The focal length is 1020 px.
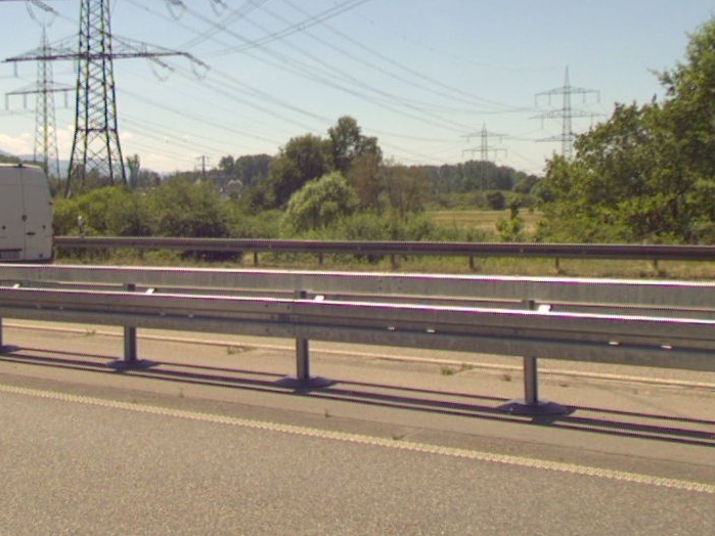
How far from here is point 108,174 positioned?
20759mm

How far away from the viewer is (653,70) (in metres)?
40.3

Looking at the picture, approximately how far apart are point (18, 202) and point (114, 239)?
2.08 meters

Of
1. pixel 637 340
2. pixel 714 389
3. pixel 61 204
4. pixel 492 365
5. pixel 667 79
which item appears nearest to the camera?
pixel 637 340

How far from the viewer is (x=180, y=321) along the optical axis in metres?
8.88

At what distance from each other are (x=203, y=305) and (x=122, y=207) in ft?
42.5

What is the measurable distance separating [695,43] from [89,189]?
26.6m

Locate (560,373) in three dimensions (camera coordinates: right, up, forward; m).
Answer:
(1.67, -0.85, 9.00)

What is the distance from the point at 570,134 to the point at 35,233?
28.3m

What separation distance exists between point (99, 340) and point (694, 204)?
35248mm

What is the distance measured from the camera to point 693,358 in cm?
671

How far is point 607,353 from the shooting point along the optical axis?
6.99m

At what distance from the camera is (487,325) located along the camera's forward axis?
746cm

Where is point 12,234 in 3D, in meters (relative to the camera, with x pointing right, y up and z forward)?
(-7.06, 0.65, 20.16)

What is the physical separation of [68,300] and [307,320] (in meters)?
2.73

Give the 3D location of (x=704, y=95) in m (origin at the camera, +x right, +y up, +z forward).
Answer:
(12.57, 6.23, 39.09)

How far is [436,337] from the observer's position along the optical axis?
24.8ft

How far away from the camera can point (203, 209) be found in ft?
167

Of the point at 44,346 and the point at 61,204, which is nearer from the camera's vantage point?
the point at 44,346

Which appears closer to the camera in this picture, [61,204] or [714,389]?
[714,389]

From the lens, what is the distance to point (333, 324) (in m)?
8.12

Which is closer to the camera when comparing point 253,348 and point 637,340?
point 637,340

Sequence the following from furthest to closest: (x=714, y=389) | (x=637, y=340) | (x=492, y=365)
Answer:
(x=492, y=365) > (x=714, y=389) > (x=637, y=340)
